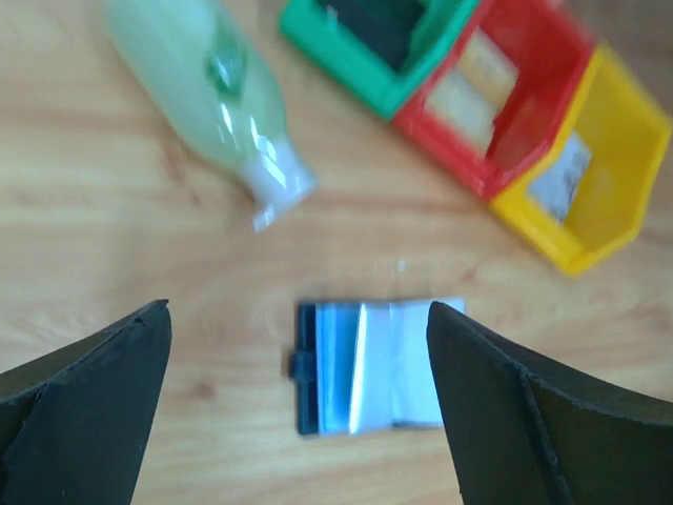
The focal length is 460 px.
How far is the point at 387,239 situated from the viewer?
40.8 cm

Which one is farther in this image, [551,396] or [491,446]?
[491,446]

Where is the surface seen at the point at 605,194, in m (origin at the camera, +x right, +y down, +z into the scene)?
(0.271, -0.059, 0.479)

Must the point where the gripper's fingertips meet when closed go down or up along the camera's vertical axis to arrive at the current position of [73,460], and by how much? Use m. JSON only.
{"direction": "down", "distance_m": 0.020}

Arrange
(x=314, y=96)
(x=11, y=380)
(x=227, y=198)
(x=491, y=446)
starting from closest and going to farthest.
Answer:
(x=11, y=380), (x=491, y=446), (x=227, y=198), (x=314, y=96)

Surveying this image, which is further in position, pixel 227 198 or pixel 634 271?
pixel 634 271

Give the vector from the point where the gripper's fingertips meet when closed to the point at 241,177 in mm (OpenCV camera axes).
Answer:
(-56, -73, 176)

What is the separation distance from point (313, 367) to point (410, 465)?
0.419 feet

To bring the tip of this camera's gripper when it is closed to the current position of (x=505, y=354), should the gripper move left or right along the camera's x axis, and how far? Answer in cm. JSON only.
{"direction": "right", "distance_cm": 4.9}

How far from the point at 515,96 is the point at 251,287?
1.103 feet

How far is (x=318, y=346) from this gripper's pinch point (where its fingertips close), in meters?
0.205

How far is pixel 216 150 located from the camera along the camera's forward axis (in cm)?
31.1

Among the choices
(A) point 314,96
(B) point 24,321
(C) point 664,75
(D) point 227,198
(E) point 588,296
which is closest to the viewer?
(B) point 24,321

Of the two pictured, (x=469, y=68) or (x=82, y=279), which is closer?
(x=82, y=279)

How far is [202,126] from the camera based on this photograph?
302 mm

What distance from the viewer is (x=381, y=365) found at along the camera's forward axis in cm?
37.3

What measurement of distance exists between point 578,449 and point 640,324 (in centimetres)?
56.3

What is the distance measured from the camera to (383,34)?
43.2cm

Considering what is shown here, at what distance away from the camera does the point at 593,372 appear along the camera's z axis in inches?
19.50

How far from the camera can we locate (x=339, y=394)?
0.350 meters

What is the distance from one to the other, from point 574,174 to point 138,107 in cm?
44.9

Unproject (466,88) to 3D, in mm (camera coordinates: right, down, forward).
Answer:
(129, -163, 465)

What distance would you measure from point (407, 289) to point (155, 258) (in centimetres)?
21.5

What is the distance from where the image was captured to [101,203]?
1.015 ft

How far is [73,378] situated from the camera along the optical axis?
0.081 metres

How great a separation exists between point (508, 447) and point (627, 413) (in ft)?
0.100

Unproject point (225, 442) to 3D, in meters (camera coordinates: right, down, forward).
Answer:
(-0.081, 0.137, 0.322)
